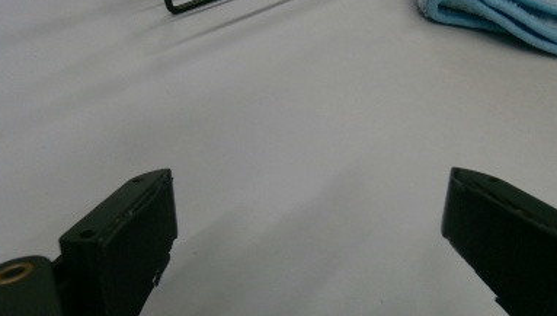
- Point [477, 207] vs the cloth @ [505, 12]: is the first one farther from the camera? (Y/N)
- N
- Depth of point [453, 73] from the viewer? In m, please.
- Roughly 0.191 m.
- How far away does point [470, 165] sit from the point where this was shot? In m, please.
- I'd estimate 0.153 m.
- How far is it from point [453, 73] over to point [405, 168]? In m, please.
- approx 0.084 m
- Point [365, 242] or point [405, 168], which one's closer?
- It looks like point [365, 242] is nearer.
- Point [22, 254] — depth? In m, please.
- That's 0.108 m.
